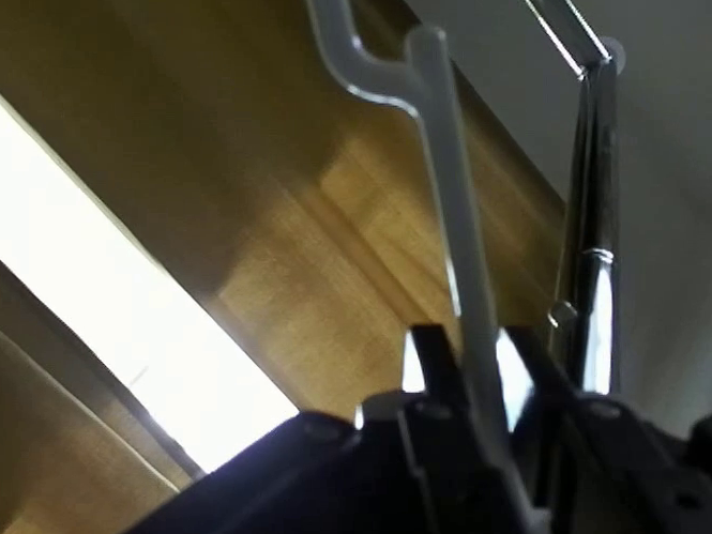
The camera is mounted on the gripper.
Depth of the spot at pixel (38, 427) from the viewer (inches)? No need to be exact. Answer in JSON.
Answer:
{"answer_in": 40}
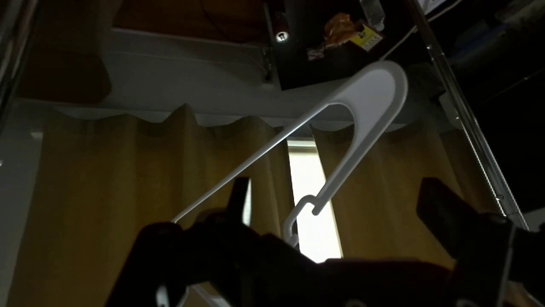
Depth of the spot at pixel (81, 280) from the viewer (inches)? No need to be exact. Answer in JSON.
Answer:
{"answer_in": 37}
